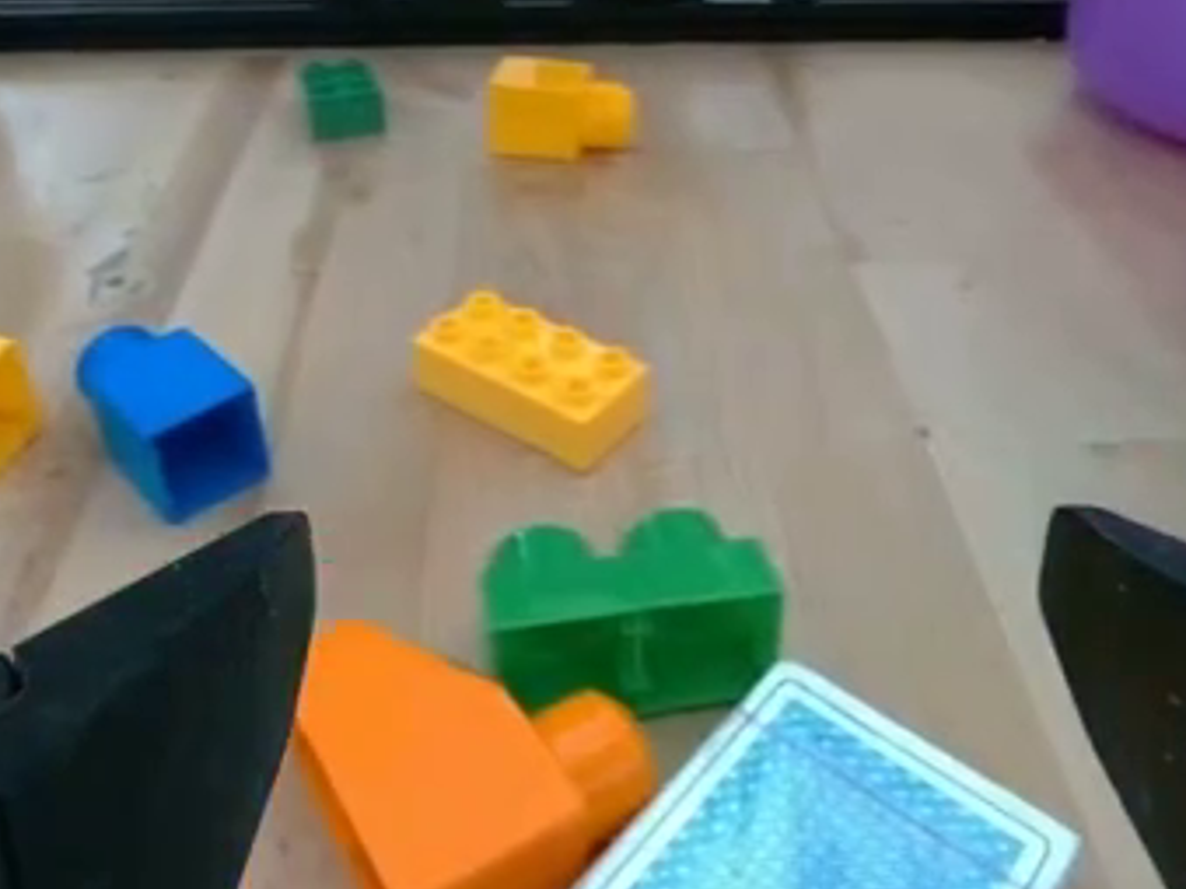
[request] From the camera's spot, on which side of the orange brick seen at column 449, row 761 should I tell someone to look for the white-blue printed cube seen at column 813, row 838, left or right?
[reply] right
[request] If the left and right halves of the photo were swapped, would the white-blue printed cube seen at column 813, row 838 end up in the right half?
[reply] no
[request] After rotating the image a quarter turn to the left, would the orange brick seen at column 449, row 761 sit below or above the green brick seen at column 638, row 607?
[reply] below
